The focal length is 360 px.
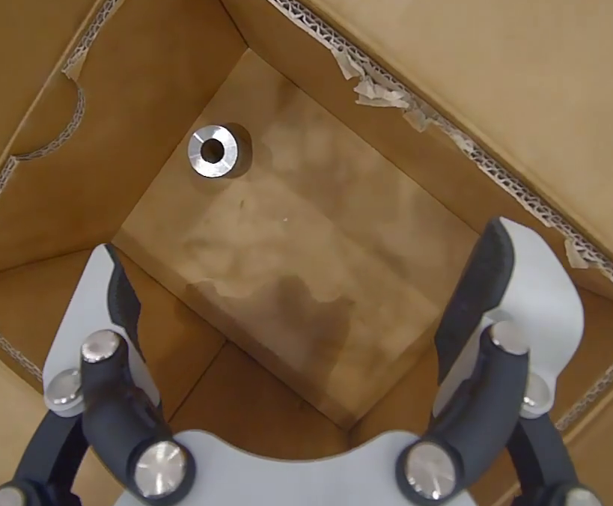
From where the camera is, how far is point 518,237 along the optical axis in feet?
0.312

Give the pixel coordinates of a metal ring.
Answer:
[214, 150]

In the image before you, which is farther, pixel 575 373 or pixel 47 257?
pixel 47 257

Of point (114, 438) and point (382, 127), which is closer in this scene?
point (114, 438)

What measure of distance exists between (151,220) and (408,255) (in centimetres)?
23.6

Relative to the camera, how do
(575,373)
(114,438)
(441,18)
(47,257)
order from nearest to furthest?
(114,438) < (441,18) < (575,373) < (47,257)

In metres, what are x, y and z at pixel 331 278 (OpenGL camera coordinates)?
(0.018, -0.027, -0.336)

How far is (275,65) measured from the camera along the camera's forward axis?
287mm

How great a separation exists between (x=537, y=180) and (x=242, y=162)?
0.212m

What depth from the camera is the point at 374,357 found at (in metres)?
0.348

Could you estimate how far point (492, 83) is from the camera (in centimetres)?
14.1

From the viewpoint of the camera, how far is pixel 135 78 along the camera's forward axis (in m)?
0.210

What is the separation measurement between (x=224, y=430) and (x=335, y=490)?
0.226m

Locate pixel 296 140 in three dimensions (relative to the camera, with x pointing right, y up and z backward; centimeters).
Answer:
(-1.3, 9.5, -31.3)

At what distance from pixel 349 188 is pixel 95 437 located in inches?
10.70

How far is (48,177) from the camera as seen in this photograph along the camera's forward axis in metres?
0.211

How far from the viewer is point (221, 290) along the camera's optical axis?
1.129 feet

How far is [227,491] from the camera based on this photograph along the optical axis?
0.066m
